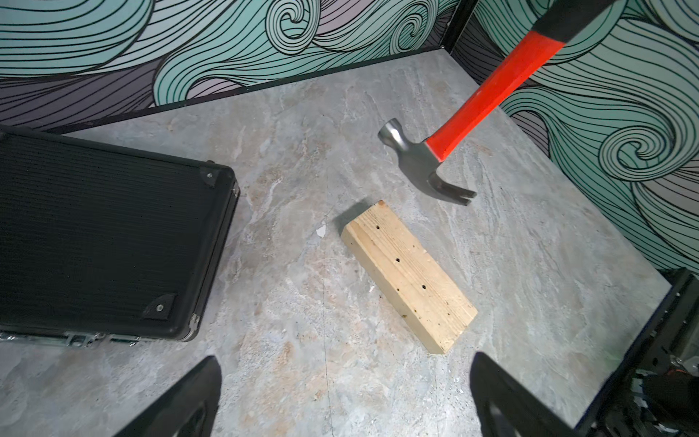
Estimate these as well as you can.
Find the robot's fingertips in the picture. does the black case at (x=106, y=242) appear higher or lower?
higher
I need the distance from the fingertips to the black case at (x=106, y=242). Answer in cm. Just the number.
32.6
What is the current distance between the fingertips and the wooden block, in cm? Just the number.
26.0
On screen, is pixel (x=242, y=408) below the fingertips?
yes
